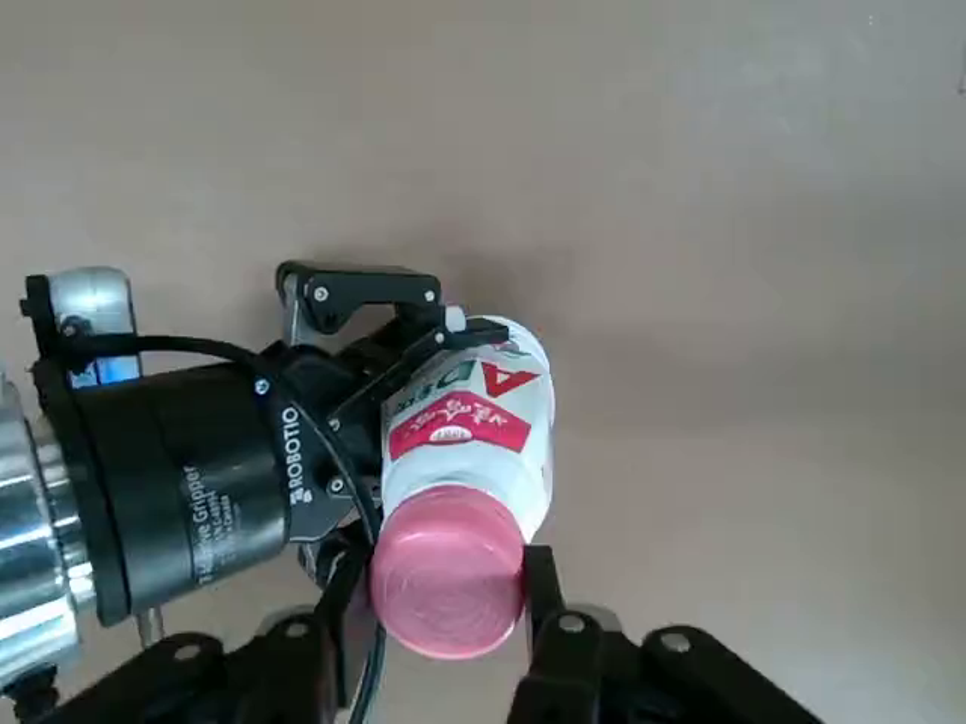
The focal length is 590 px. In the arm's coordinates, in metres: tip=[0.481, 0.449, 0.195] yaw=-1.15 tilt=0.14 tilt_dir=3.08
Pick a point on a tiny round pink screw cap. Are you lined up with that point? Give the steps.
Tiny round pink screw cap: at (444, 569)
Where the gripper would land: (453, 569)
Gap right in the picture ≈ -0.001 m
Gap up in the picture ≈ 0.007 m
Picture right, in the arm's axes = (cos(yaw), sin(yaw)) = (cos(-1.15), sin(-1.15)) = (0.408, -0.913)
Picture up, in the arm's axes = (-sin(yaw), cos(yaw)) = (0.913, 0.408)
Move = gap right · picture right + gap up · picture up = -0.001 · (0.408, -0.913) + 0.007 · (0.913, 0.408) = (0.006, 0.004) m
Target = tip + move = (0.481, 0.449) + (0.006, 0.004) = (0.487, 0.453) m
Distance to move = √(0.006² + 0.004²) = 0.007 m
Lined up (within 0.02 m)? 0.007 < 0.02, so yes
